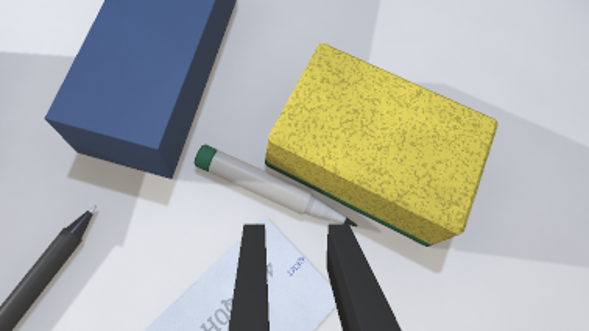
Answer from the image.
Operator: What forward advance puts the fingertips level with the marker located at (5,319)?
(A) 3.5 cm (B) 28.9 cm (C) 7.1 cm (D) 14.4 cm
Robot: C
Operator: Which one's nearer to the gripper jaws — the block located at (150,52) or the sponge located at (382,145)?
(A) the block (B) the sponge
Robot: B
Operator: Still short of the marker located at (265,185) after the jaws advance 18 cm straight ahead?
(A) Yes (B) No
Robot: B
